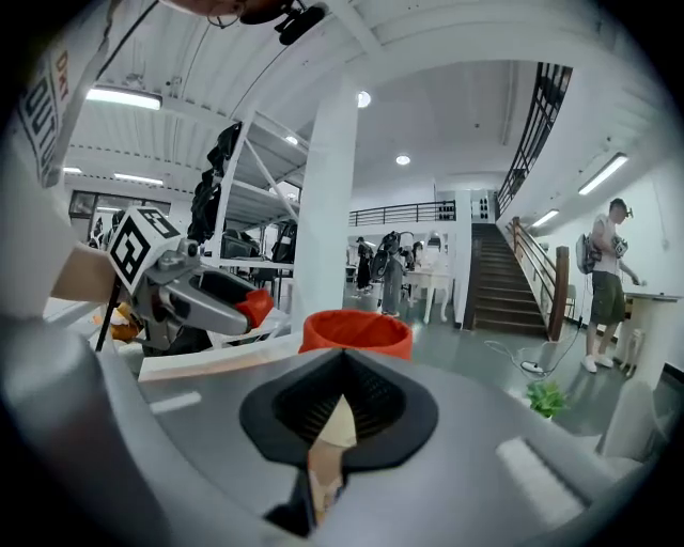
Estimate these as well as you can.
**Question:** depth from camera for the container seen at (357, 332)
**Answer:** Around 13.2 inches.

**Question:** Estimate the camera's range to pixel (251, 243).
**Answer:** Around 51.6 inches.

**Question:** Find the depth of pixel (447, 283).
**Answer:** Maybe 90.9 inches.

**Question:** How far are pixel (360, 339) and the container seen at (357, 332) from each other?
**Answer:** Approximately 0.6 inches.

